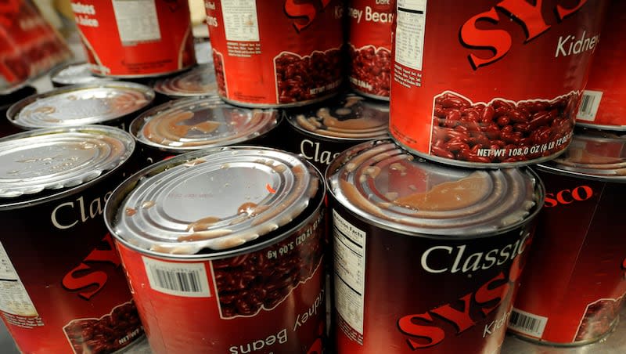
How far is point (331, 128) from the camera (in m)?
0.427
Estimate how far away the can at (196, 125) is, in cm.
43.9
